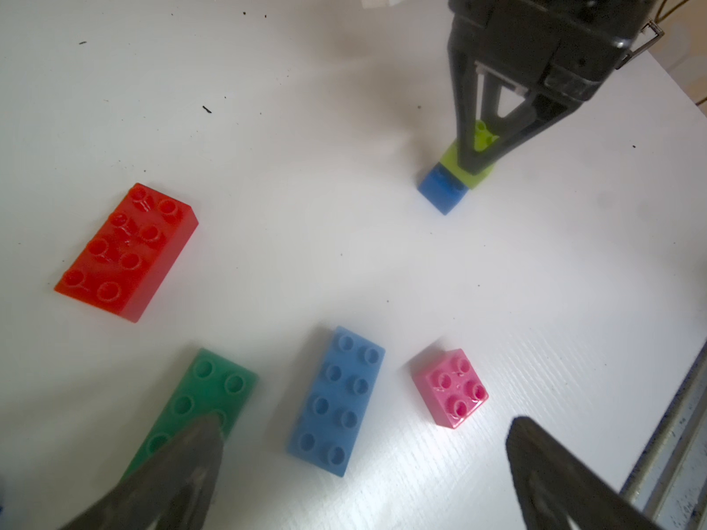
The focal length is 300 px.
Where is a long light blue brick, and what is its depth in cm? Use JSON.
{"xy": [339, 399], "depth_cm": 15.5}
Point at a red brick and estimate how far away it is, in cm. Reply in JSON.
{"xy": [125, 250], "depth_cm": 15.2}
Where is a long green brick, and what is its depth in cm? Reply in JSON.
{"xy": [207, 394], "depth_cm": 14.0}
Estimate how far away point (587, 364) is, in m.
0.231
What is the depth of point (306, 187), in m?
0.212
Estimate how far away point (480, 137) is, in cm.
18.9
